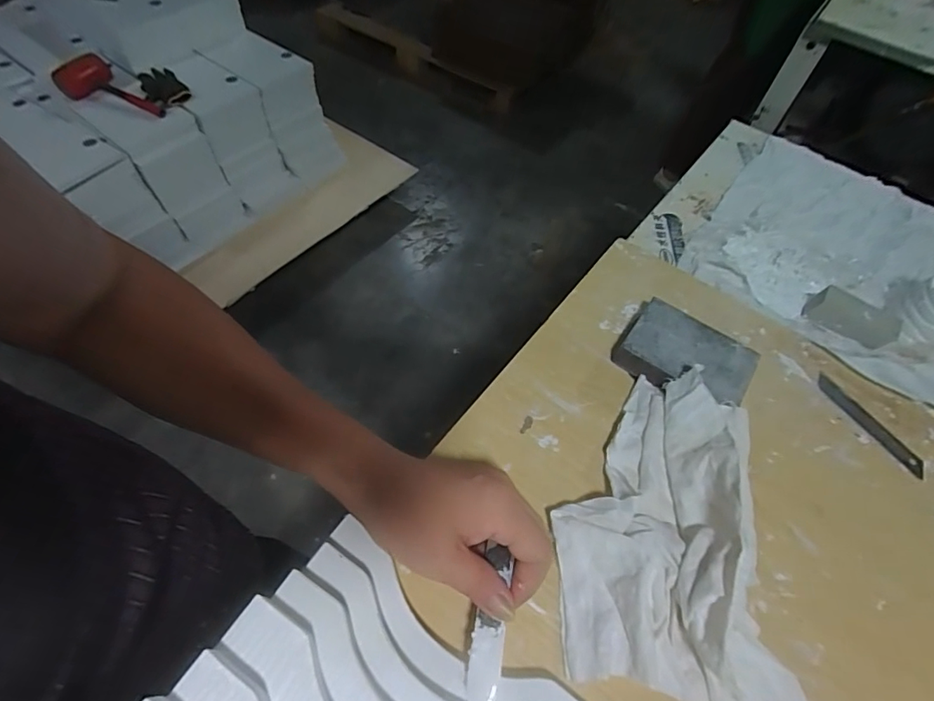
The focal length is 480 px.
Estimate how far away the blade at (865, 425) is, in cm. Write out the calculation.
Endpoints: (818, 378), (924, 473)
Actual size ~ 11.7 cm
Size in the image = sqrt((924 - 818)**2 + (473 - 378)**2) = 142 px
Depth = focal length * actual size / size in the image = 480 * 11.7 / 142 = 39.5 cm
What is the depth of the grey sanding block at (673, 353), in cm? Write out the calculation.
Endpoints: (627, 325), (746, 391)
Actual size ~ 11.4 cm
Size in the image = sqrt((746 - 627)**2 + (391 - 325)**2) = 136 px
Depth = focal length * actual size / size in the image = 480 * 11.4 / 136 = 40.2 cm
